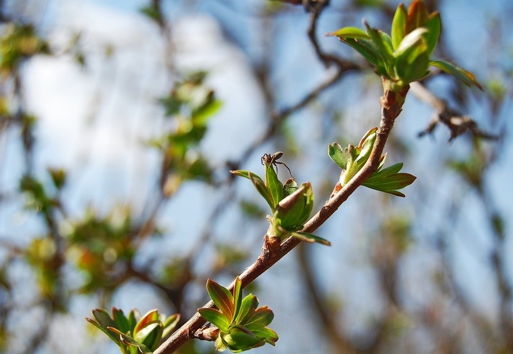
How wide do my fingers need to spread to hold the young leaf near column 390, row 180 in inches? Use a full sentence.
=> In reality, the young leaf near column 390, row 180 is 0.3 inches wide.
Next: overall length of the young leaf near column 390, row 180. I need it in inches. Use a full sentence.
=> The object referred to as the young leaf near column 390, row 180 is roughly 0.6 inches long.
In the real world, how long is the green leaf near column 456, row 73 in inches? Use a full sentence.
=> The estimated length of the green leaf near column 456, row 73 is 0.7 inches.
